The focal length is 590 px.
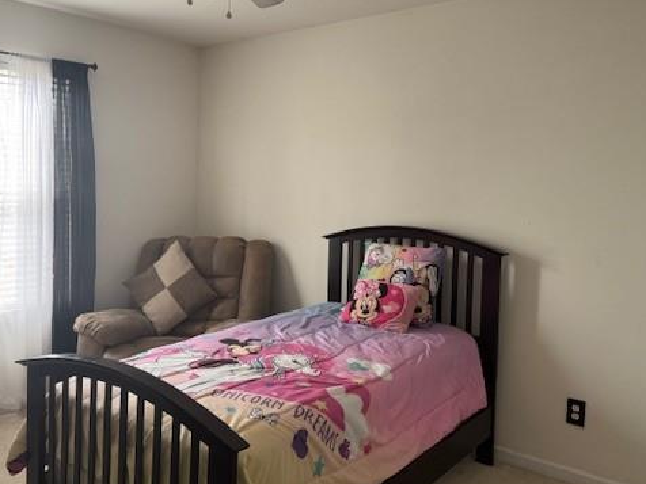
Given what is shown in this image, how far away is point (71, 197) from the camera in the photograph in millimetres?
3758

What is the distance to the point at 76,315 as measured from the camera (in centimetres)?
385

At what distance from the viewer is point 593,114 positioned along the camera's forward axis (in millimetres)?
3021

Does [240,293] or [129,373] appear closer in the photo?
[129,373]

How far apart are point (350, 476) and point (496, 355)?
4.78 ft

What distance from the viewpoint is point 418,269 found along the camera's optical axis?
3.33m

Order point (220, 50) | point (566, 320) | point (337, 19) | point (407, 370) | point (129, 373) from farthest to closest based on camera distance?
1. point (220, 50)
2. point (337, 19)
3. point (566, 320)
4. point (407, 370)
5. point (129, 373)

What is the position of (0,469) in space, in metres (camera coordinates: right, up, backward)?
(-1.63, -1.15, -2.95)

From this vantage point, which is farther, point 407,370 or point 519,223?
point 519,223

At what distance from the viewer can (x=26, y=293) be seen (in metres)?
3.61

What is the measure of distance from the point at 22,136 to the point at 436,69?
8.32 ft

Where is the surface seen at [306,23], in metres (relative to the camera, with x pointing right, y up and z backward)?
(-0.11, 1.46, -3.90)

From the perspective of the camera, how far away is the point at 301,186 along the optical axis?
163 inches

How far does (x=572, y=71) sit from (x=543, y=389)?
167 cm

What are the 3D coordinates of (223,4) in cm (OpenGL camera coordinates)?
(-60, 143, -346)

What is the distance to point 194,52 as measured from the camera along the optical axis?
4581mm

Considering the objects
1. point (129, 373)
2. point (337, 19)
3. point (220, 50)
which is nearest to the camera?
point (129, 373)

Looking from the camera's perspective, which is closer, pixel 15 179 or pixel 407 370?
pixel 407 370

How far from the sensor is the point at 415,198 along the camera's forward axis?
361 cm

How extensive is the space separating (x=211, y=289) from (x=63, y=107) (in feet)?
5.06

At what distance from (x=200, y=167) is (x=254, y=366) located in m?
2.58

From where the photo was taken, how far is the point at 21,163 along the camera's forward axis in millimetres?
3497

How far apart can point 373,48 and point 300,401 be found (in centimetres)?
243
